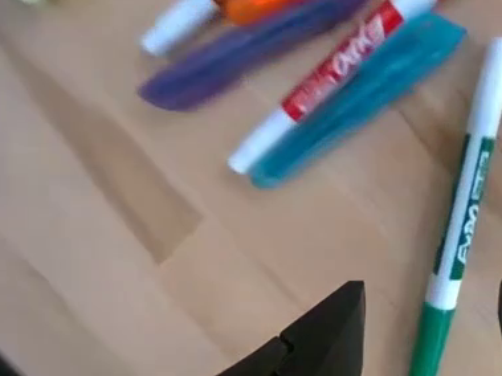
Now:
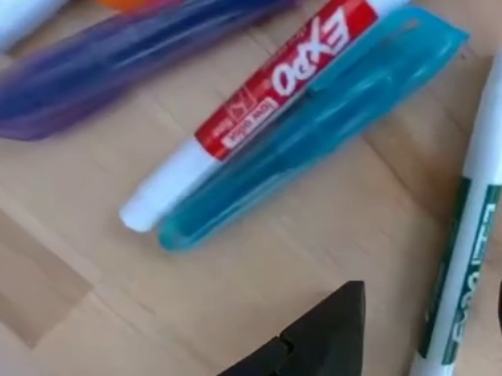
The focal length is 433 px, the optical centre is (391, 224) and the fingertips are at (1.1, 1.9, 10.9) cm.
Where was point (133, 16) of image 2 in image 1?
[247, 27]
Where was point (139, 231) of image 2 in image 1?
[240, 172]
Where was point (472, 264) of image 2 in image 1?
[472, 198]
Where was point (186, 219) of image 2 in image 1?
[271, 165]
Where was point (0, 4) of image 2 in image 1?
[169, 24]
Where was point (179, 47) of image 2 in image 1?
[274, 45]
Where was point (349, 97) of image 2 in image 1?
[383, 76]
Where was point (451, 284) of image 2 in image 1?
[457, 216]
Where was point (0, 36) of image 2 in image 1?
[167, 44]
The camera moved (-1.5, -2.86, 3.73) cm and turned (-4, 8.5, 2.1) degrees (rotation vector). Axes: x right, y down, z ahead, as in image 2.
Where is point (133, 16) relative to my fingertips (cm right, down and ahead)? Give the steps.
In image 1: (247, 27)
Lens distortion: small
Without the rotation = (247, 27) rotated by (4, -8.5, -2.1) degrees = (156, -18)
Parallax in y = -18 - 16 = -34 px
Pixels from centre = -18 - 224 = -242 px
Depth = (focal length × move down - pixels from centre × move ahead) / parallax = (433 × (-2.86) - (-242) × 3.73) / (-34) = (-1238.38 - (-902.66)) / (-34) = -335.72 / (-34) = 9.9 cm
Right of the camera = (x - centre x) × depth / focal length = (133 - 391) × 9.9 / 433 = -5.9 cm
Down from the camera = (y - centre y) × depth / focal length = (16 - 224) × 9.9 / 433 = -4.8 cm
Offset = (right, down, depth) - fingertips = (-5.9, -4.8, 9.9) - (1.1, 1.9, 10.9) = (-7.0, -6.7, -1.0) cm
If I closed now, would that point be between the fingertips? no
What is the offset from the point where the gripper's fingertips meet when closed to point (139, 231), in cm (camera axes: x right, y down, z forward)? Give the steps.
In image 1: (240, 172)
Lens distortion: small
Without the rotation = (240, 172) rotated by (4, -8.5, -2.1) degrees = (159, 144)
Parallax in y = 144 - 231 = -87 px
Pixels from centre = 144 - 224 = -80 px
Depth = (focal length × move down - pixels from centre × move ahead) / parallax = (433 × (-2.86) - (-80) × 3.73) / (-87) = (-1238.38 - (-298.4)) / (-87) = -939.98 / (-87) = 10.8 cm
Right of the camera = (x - centre x) × depth / focal length = (139 - 391) × 10.8 / 433 = -6.3 cm
Down from the camera = (y - centre y) × depth / focal length = (231 - 224) × 10.8 / 433 = 0.2 cm
Offset = (right, down, depth) - fingertips = (-6.3, 0.2, 10.8) - (1.1, 1.9, 10.9) = (-7.4, -1.7, -0.1) cm
If I closed now, would that point be between the fingertips? no
